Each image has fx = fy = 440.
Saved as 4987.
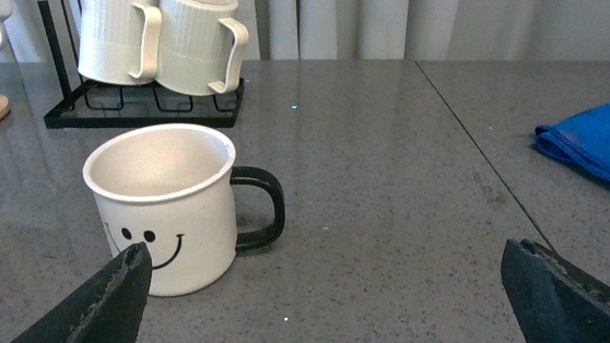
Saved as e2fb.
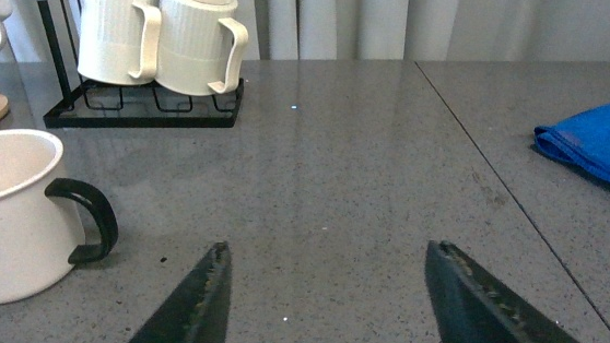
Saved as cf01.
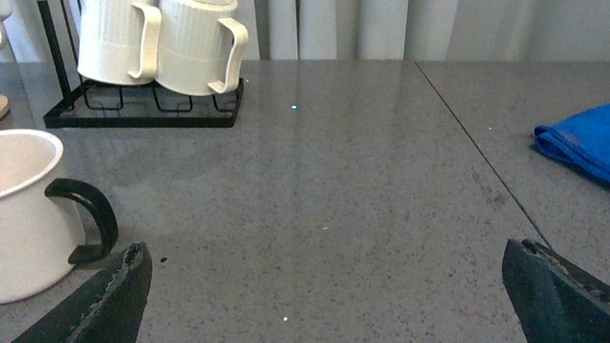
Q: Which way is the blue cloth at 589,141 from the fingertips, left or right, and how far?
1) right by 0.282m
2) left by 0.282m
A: 1
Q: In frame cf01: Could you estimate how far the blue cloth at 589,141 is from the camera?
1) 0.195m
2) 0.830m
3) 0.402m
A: 3
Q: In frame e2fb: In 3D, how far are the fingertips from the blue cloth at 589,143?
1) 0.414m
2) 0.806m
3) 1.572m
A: 1
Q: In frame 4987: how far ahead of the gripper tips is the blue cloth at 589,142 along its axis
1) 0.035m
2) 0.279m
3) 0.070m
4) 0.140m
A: 2
